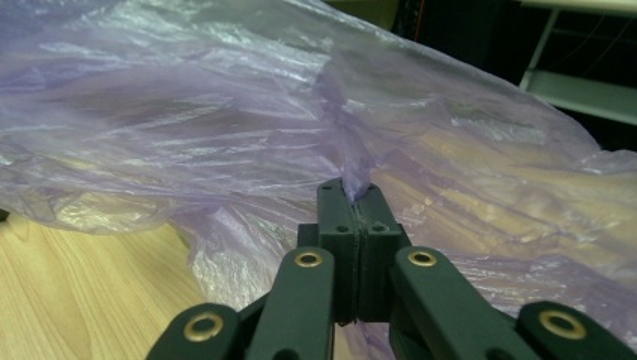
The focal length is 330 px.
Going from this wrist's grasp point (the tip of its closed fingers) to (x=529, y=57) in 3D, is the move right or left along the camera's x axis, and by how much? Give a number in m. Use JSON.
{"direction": "right", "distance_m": 1.036}

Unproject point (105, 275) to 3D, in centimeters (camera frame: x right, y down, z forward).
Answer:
(-15.8, 7.1, 24.1)

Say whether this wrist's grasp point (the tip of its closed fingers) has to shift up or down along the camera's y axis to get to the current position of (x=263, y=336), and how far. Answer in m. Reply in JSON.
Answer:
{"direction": "down", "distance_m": 0.018}

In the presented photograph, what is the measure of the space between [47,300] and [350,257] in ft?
0.823

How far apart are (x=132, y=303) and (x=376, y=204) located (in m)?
0.210

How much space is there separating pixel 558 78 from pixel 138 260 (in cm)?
194.8

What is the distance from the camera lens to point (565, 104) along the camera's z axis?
1582 millimetres

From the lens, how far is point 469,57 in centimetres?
156.6

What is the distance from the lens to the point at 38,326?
0.209 meters

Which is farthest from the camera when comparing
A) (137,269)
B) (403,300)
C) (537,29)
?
(537,29)

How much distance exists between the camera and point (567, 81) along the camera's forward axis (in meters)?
1.566

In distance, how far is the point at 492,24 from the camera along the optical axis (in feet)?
4.619

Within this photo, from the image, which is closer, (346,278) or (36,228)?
(346,278)

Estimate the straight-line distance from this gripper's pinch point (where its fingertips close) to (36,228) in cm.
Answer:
30.1

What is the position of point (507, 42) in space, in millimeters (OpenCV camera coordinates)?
(885, -644, 1517)

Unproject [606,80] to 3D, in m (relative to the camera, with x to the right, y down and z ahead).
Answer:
(1.384, -0.480, 1.557)

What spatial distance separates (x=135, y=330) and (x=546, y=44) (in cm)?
192.8

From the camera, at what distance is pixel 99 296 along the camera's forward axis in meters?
0.227

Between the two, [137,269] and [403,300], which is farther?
[137,269]

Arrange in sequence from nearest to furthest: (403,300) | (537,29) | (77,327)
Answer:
(403,300)
(77,327)
(537,29)

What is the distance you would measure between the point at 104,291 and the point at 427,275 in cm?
24.7

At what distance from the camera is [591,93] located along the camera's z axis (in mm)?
1527

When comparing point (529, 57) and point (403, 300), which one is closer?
point (403, 300)

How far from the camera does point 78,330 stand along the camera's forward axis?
0.207 meters

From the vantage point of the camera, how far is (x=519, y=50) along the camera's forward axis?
159.7 cm

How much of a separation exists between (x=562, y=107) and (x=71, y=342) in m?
2.003

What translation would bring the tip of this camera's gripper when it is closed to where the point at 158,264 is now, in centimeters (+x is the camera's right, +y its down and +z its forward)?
(-13.2, 5.9, 13.9)
